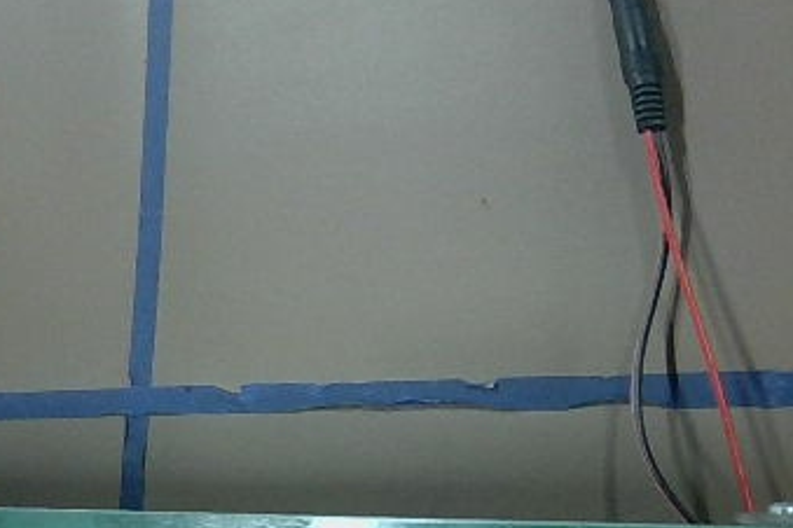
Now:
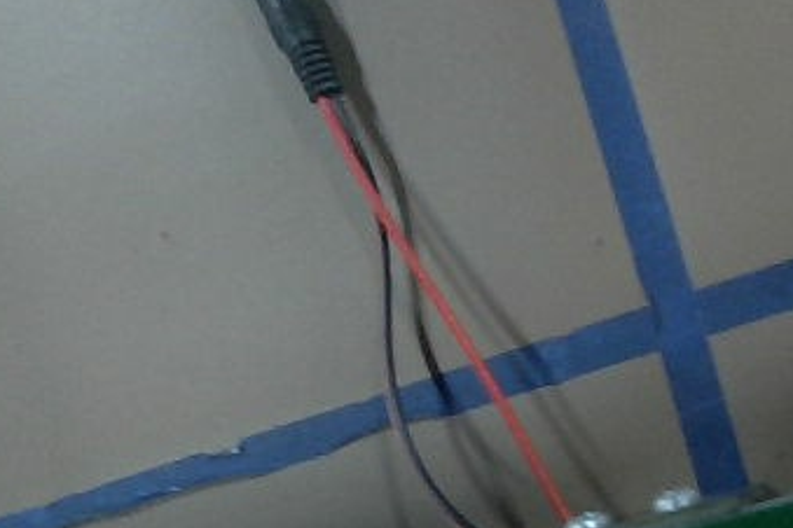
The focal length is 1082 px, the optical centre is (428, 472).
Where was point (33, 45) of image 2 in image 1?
[420, 21]
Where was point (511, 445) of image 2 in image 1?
[716, 444]
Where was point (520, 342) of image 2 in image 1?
[749, 366]
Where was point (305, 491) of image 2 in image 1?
[537, 433]
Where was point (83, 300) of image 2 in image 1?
[401, 233]
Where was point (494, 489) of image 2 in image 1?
[693, 477]
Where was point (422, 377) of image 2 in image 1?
[660, 371]
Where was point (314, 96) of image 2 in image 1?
[642, 128]
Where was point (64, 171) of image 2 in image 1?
[415, 128]
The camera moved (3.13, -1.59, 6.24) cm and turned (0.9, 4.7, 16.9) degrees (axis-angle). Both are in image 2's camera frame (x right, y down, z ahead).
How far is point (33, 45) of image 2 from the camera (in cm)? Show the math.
Same point in image 1: (420, 21)
Lens distortion: small
With the camera's turn undone = (420, 21) rotated by (-0.9, -4.7, -16.9) degrees = (204, 72)
Shift in x = 204 − 33 = 171 px
Pixels from centre = 204 − 428 = -224 px
Depth = (focal length × move right − pixels from centre × move ahead) / shift = (1082 × 3.13 − (-224) × 6.24) / 171 = (3386.66 − (-1397.76)) / 171 = 4784.42 / 171 = 28.0 cm
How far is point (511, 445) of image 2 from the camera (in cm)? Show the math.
Same point in image 1: (716, 444)
Lens distortion: small
With the camera's turn undone = (716, 444) rotated by (-0.9, -4.7, -16.9) degrees = (606, 393)
Shift in x = 606 − 511 = 95 px
Pixels from centre = 606 − 428 = 178 px
Depth = (focal length × move right − pixels from centre × move ahead) / shift = (1082 × 3.13 − 178 × 6.24) / 95 = (3386.66 − 1110.72) / 95 = 2275.94 / 95 = 24.0 cm
